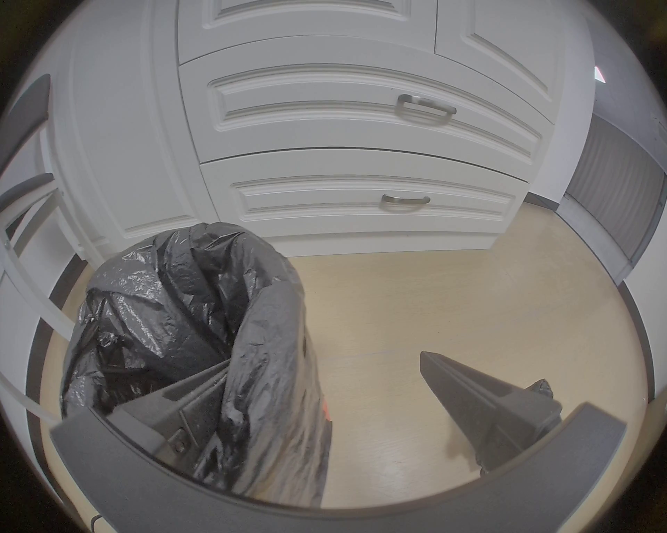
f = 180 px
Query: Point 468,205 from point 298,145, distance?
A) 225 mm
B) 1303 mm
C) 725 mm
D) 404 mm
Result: D)
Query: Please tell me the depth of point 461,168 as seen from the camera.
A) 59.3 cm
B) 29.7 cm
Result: B)
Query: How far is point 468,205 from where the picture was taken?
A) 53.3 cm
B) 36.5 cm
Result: B)
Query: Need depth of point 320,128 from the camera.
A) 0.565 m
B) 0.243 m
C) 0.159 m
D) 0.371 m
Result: B)
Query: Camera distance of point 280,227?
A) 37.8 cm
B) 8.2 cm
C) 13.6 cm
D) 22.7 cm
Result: A)
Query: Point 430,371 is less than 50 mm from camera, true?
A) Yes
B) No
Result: B)
